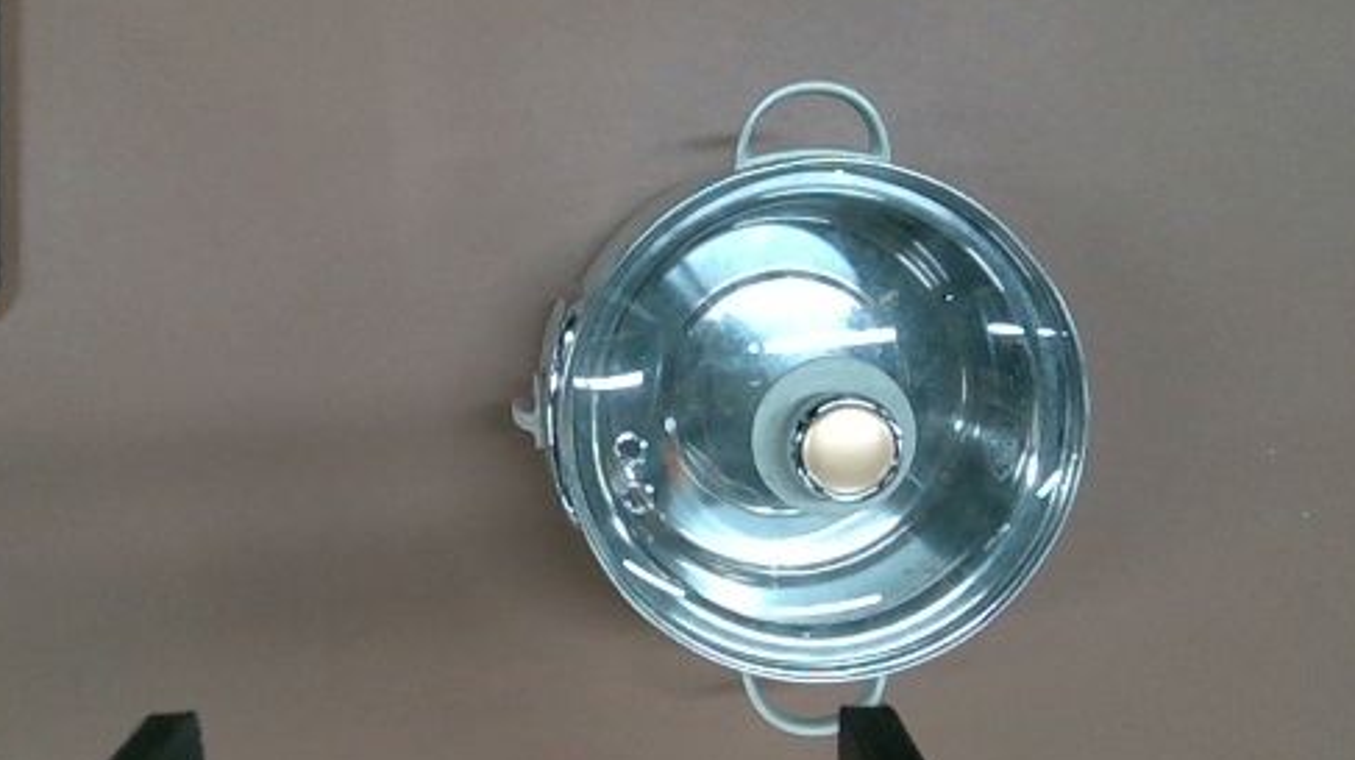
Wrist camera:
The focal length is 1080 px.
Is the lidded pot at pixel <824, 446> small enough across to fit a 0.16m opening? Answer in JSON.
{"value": false}
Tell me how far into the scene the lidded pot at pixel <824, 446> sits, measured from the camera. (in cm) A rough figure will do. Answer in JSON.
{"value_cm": 44}
